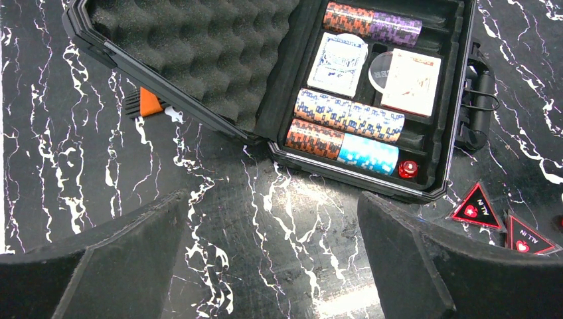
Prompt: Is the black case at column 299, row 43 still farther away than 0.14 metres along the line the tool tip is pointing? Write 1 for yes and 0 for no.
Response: 1

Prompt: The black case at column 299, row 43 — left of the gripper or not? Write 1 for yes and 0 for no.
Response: 0

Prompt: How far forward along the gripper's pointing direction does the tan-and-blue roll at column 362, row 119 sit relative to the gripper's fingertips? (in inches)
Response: 7.4 inches

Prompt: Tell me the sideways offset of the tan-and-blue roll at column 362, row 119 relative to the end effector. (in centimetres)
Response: 11.0 centimetres right

